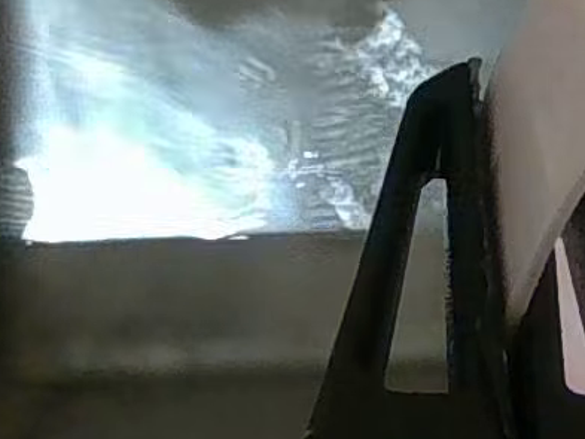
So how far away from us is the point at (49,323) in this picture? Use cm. 37.9 cm.
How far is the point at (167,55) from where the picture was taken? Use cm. 36.8 cm.
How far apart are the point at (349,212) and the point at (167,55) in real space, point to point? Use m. 0.093 m.
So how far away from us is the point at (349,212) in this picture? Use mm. 387 mm.
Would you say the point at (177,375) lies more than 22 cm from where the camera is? Yes.
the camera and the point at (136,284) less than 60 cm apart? Yes.
